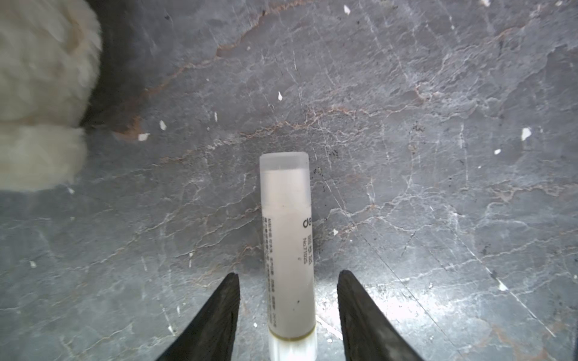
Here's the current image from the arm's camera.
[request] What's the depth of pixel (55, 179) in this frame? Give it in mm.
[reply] 87 millimetres
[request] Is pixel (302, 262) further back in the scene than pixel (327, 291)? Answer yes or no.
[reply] No
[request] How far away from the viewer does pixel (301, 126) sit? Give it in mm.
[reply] 116 millimetres
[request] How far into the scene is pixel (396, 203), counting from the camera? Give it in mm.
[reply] 113 millimetres
